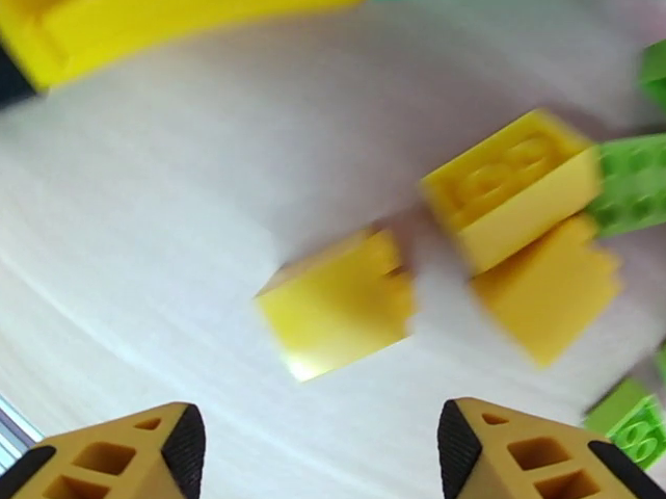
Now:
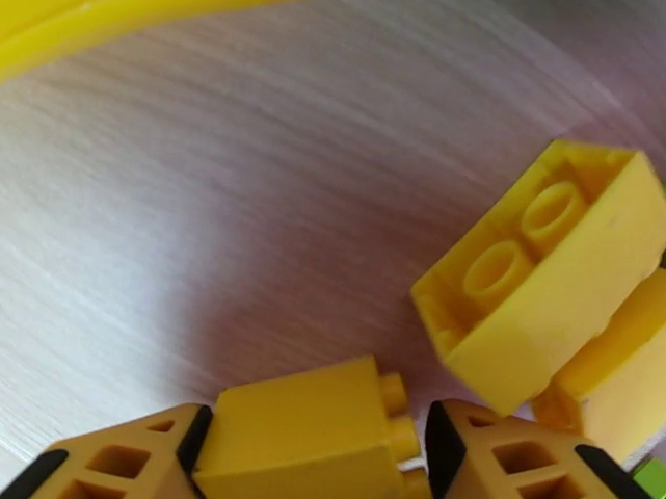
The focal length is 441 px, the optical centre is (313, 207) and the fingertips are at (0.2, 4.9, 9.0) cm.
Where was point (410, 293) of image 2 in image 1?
[420, 183]
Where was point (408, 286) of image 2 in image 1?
[419, 179]
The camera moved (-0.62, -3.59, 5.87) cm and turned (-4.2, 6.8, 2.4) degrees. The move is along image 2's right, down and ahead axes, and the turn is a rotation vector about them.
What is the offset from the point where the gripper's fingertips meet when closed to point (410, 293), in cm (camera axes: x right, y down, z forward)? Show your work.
Match in image 1: (420, 183)
Lens distortion: small
Corrected for the turn = (420, 183) rotated by (4.2, -6.8, -2.4) degrees = (365, 148)
Parallax in y = 148 - 293 = -145 px
Pixels from centre = 148 - 207 = -59 px
Depth = (focal length * move down - pixels from centre * move ahead) / parallax = (441 * (-3.59) - (-59) * 5.87) / (-145) = (-1583.19 - (-346.33)) / (-145) = -1236.86 / (-145) = 8.5 cm
Right of the camera = (x - centre x) * depth / focal length = (410 - 313) * 8.5 / 441 = 1.9 cm
Down from the camera = (y - centre y) * depth / focal length = (293 - 207) * 8.5 / 441 = 1.7 cm
Offset = (right, down, depth) - fingertips = (1.9, 1.7, 8.5) - (0.2, 4.9, 9.0) = (1.7, -3.2, -0.5) cm
If I closed now, would that point be between the fingertips? no
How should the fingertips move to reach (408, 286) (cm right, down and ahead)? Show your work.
Match in image 1: (419, 179)
Lens distortion: small
Corrected for the turn = (419, 179) rotated by (4.2, -6.8, -2.4) degrees = (364, 144)
Parallax in y = 144 - 286 = -142 px
Pixels from centre = 144 - 207 = -63 px
Depth = (focal length * move down - pixels from centre * move ahead) / parallax = (441 * (-3.59) - (-63) * 5.87) / (-142) = (-1583.19 - (-369.81)) / (-142) = -1213.38 / (-142) = 8.5 cm
Right of the camera = (x - centre x) * depth / focal length = (408 - 313) * 8.5 / 441 = 1.8 cm
Down from the camera = (y - centre y) * depth / focal length = (286 - 207) * 8.5 / 441 = 1.5 cm
Offset = (right, down, depth) - fingertips = (1.8, 1.5, 8.5) - (0.2, 4.9, 9.0) = (1.6, -3.4, -0.5) cm
If I closed now, would that point be between the fingertips? no
